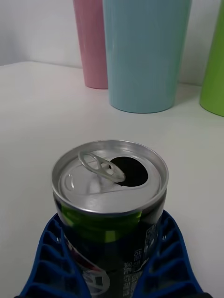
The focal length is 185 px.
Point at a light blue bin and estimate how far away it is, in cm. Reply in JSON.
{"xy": [144, 51], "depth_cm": 30.5}
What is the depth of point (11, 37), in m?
0.946
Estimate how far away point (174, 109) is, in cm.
38.2
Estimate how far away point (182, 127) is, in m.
0.319
